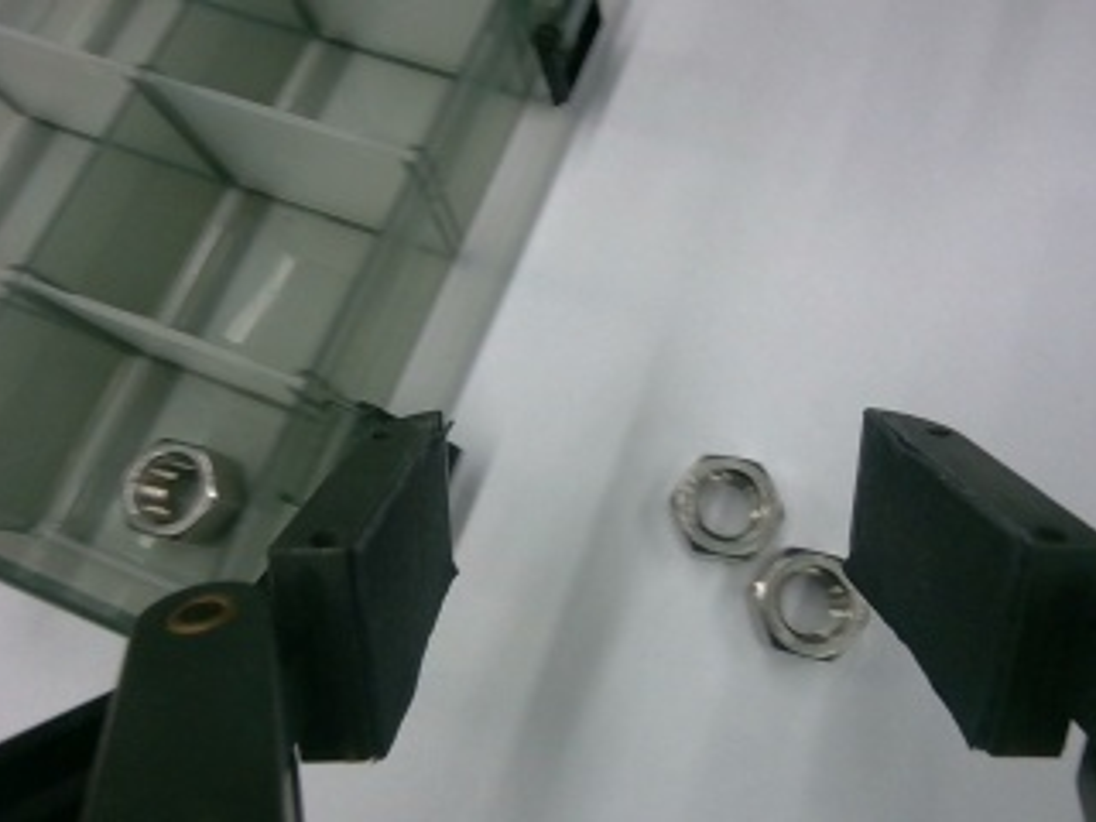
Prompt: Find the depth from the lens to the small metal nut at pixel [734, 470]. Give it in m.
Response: The camera is 0.156 meters from the small metal nut at pixel [734, 470].

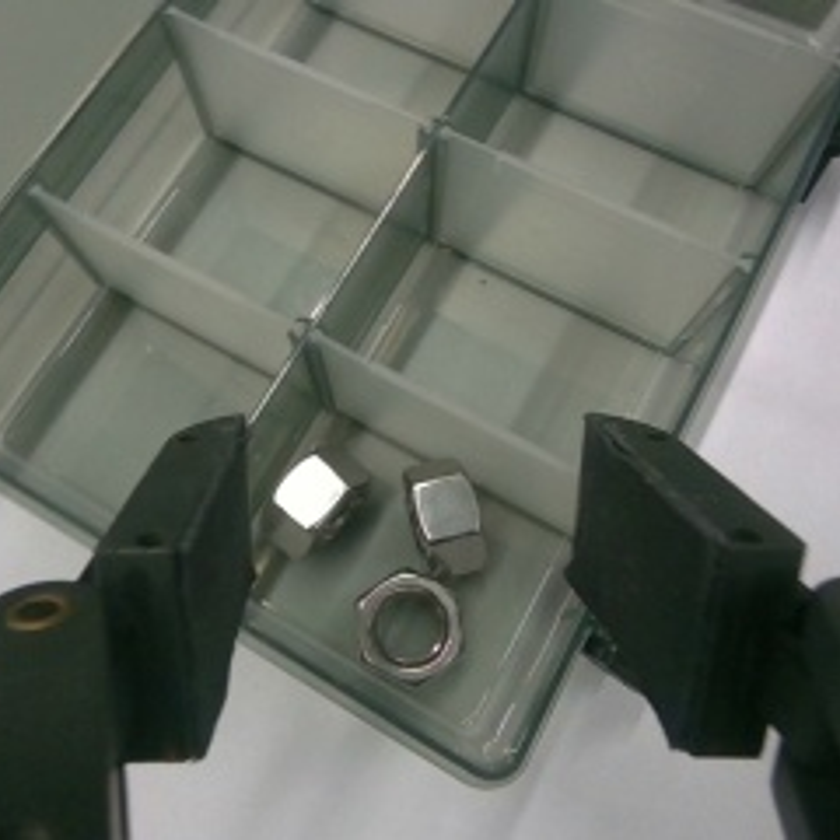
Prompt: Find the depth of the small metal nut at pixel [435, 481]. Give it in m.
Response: The camera is 0.156 meters from the small metal nut at pixel [435, 481].

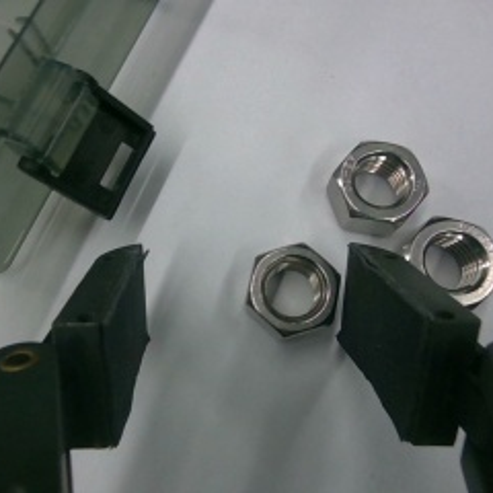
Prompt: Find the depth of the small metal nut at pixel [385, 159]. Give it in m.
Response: The camera is 0.111 meters from the small metal nut at pixel [385, 159].

